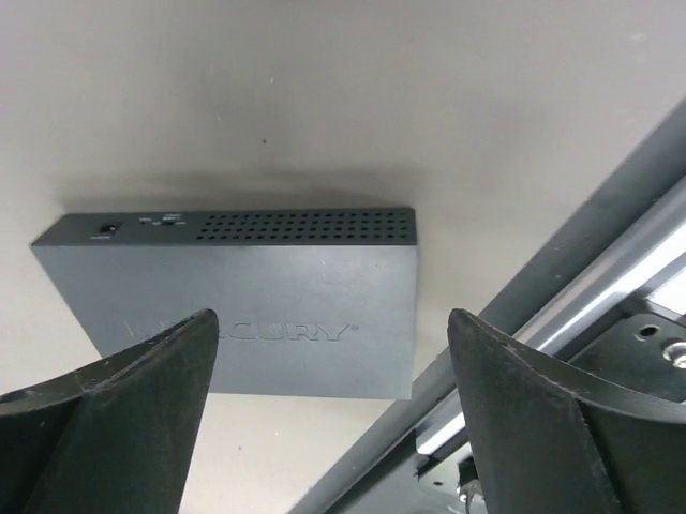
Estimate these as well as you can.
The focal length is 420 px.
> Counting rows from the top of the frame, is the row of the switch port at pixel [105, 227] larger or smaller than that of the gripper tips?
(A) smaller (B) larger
(A)
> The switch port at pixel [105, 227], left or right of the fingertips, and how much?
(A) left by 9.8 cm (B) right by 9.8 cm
(A)
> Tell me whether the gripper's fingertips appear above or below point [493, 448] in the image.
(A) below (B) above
(B)
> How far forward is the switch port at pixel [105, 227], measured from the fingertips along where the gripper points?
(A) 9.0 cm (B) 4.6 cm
(B)
